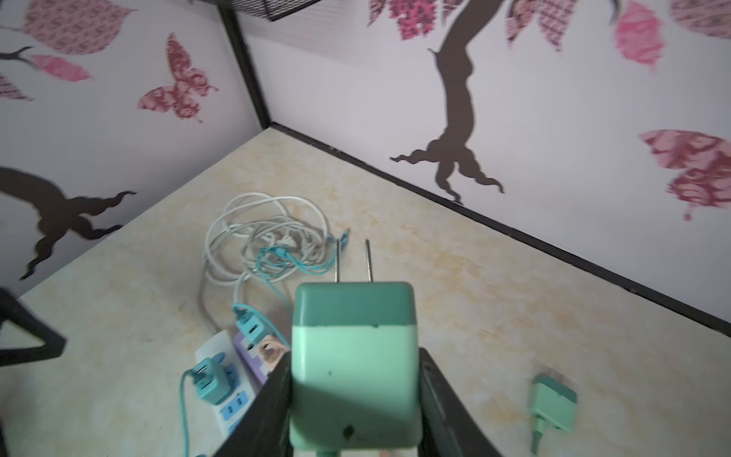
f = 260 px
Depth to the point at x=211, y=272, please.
roughly 49.3 cm

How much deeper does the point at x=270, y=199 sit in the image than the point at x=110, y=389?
roughly 20.5 cm

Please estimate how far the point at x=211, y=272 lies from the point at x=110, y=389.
roughly 20.1 cm

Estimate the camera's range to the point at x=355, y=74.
roughly 55.1 cm

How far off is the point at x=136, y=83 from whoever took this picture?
roughly 56.4 cm

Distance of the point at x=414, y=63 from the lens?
roughly 46.5 cm

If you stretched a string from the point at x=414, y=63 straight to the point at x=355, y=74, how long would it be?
roughly 13.9 cm

